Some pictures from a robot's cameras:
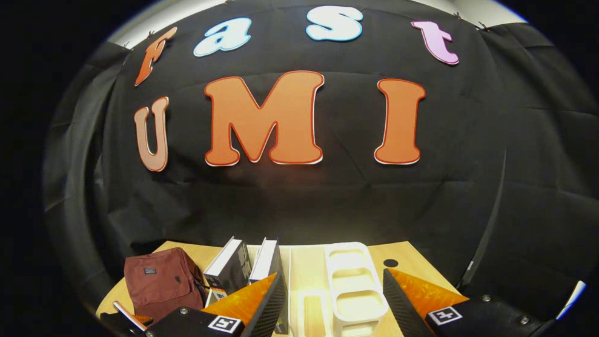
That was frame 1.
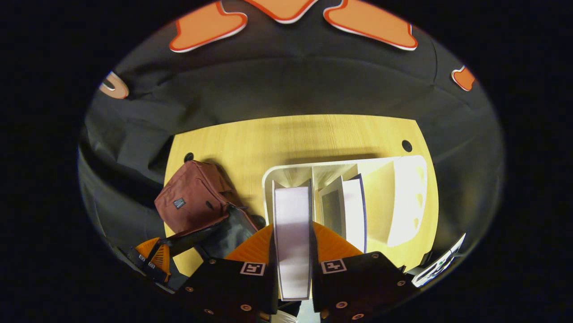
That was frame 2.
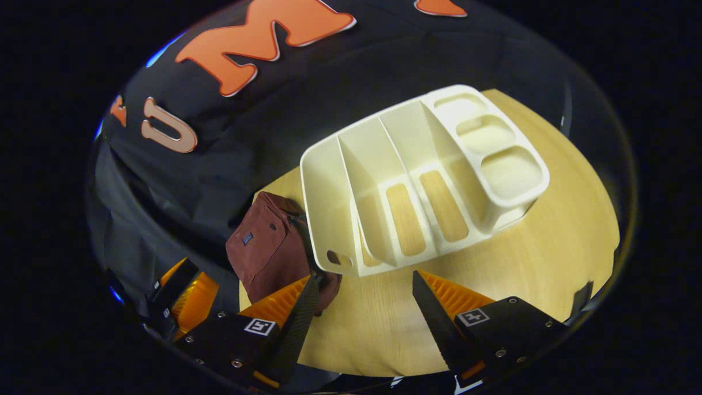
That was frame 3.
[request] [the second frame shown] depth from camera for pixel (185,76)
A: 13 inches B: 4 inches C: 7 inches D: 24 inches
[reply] C: 7 inches
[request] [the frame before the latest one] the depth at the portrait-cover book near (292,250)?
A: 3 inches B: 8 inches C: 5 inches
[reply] C: 5 inches
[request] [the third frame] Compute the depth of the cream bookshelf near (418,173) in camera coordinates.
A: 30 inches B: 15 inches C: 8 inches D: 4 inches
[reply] B: 15 inches
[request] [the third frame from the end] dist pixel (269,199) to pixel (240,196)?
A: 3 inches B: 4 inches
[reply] B: 4 inches
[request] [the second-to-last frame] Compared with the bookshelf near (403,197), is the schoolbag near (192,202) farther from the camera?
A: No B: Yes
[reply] B: Yes
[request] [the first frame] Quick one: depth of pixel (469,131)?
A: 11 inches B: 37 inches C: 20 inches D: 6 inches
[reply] C: 20 inches
